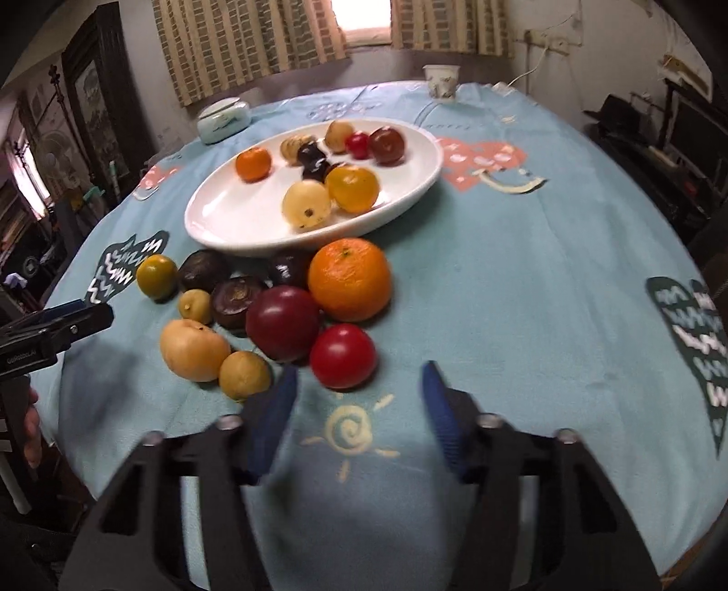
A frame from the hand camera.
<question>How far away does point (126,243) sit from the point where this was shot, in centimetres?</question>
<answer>Approx. 28.7 cm</answer>
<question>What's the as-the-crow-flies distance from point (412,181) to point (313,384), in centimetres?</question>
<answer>Approx. 19.2 cm</answer>
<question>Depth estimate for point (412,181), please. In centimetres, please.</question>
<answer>Approx. 23.4 cm</answer>
